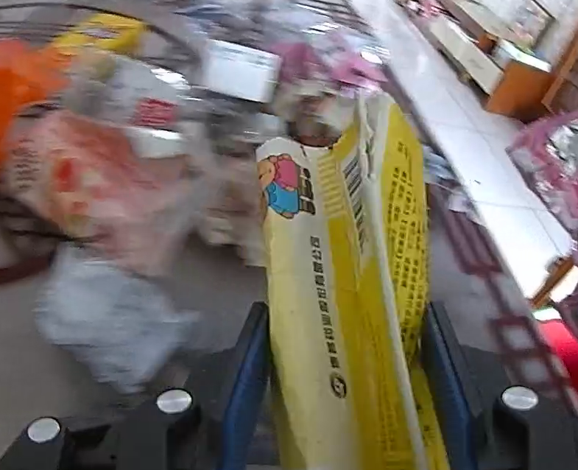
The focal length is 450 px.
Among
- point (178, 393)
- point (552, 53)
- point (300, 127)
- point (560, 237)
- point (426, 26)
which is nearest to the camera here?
point (178, 393)

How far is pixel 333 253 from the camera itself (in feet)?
0.386

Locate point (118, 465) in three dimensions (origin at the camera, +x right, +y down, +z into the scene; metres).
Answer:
(-0.029, 0.038, 0.064)

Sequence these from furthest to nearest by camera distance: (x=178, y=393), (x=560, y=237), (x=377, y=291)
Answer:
(x=560, y=237) → (x=377, y=291) → (x=178, y=393)

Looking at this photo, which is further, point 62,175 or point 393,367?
point 62,175

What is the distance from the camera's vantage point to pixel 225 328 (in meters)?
0.264

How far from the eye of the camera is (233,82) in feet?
1.090

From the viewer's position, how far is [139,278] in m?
0.195

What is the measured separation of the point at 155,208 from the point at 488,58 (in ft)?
9.073

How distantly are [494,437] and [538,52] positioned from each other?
3052 millimetres

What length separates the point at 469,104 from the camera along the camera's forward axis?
7.993ft

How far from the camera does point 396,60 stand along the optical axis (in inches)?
101.80

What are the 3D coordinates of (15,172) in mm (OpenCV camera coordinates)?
(-176, -36, 250)

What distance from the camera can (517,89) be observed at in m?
2.353

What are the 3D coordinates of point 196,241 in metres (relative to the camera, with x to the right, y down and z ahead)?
(-0.062, 0.005, 0.303)

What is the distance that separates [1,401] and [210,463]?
19.3cm

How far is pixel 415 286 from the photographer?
0.112 m

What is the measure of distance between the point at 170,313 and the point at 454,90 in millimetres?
2717

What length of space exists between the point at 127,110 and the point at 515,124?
266.3 centimetres

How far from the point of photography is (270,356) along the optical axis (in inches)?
4.29

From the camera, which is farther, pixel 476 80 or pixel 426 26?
pixel 426 26

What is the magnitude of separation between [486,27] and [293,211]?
3.017 m

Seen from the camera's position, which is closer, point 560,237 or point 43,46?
point 43,46
